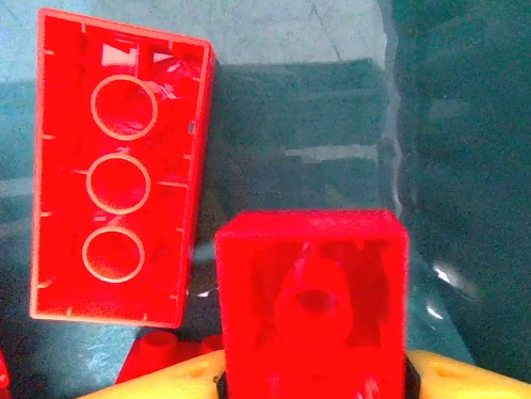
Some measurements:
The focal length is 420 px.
To bring the held red lego seen at (x=310, y=293) to the teal tray seen at (x=489, y=112), is the motion to the right or to the left in the image?
right
Given the held red lego seen at (x=310, y=293), is the teal tray seen at (x=489, y=112) down or up from it in the picture?
up
